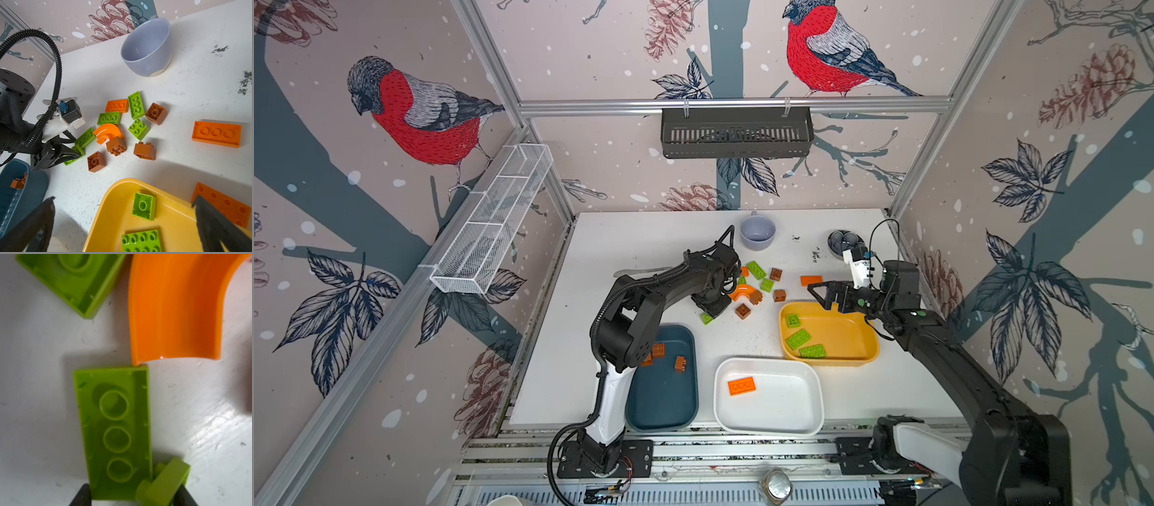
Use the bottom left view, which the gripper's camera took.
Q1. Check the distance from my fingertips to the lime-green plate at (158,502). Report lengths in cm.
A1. 2.5

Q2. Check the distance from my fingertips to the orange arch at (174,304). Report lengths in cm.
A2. 8.7

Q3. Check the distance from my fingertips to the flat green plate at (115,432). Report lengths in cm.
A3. 3.5

